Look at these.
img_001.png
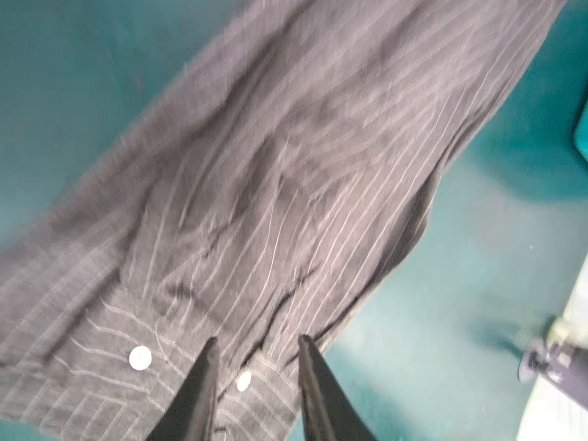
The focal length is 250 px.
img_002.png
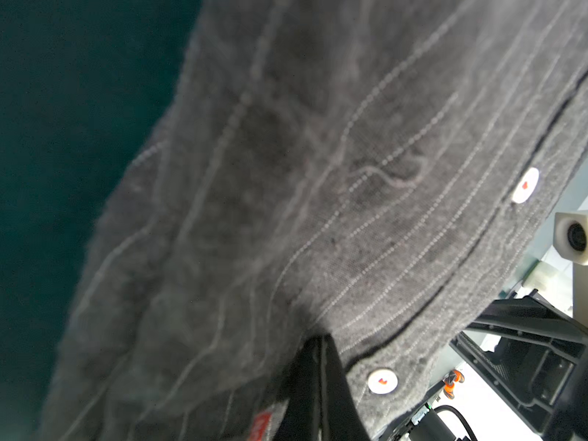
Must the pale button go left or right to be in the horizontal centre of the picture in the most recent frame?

left

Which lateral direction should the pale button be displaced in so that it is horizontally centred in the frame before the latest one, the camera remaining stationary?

right

